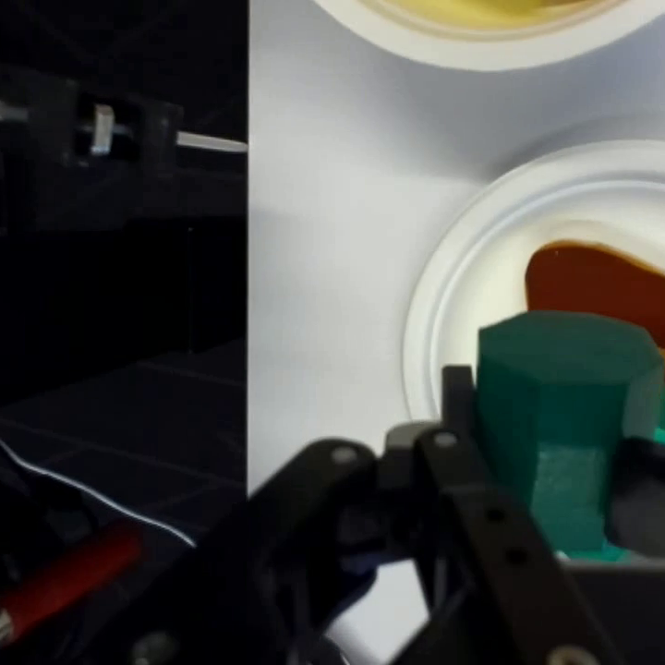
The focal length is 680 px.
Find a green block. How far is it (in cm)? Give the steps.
Position in the image: (568, 366)
Opposite edges: (478, 425), (631, 436)
Size in the image = √((631 - 478)² + (436 - 425)²) = 153 px
True size ≈ 3.0 cm
Depth = focal length · true size / size in the image = 680 · 3.0 / 153 = 13.3 cm
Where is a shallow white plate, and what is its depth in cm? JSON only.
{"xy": [658, 199], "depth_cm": 22.4}
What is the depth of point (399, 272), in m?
0.26
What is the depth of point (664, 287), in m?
0.23
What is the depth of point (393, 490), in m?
0.12
